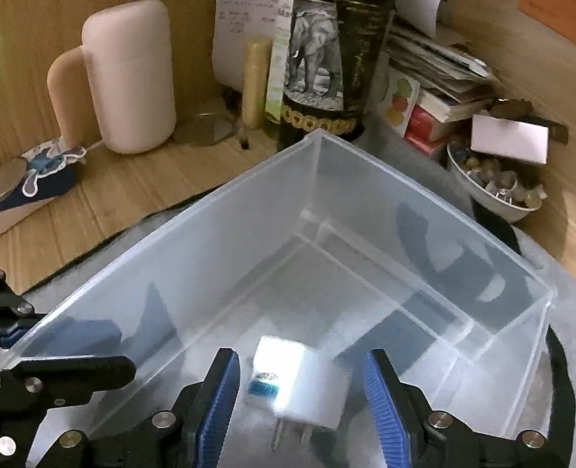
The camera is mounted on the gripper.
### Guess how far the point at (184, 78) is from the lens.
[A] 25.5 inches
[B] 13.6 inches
B

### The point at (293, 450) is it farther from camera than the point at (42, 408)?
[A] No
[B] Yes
B

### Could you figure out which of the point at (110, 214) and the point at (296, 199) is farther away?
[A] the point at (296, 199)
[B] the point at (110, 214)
B

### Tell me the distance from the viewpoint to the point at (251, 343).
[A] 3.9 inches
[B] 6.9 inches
B

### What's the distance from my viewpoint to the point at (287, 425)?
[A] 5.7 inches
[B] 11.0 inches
A

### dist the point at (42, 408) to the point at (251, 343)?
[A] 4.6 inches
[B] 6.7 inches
A

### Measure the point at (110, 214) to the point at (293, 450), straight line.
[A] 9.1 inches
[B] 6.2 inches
A

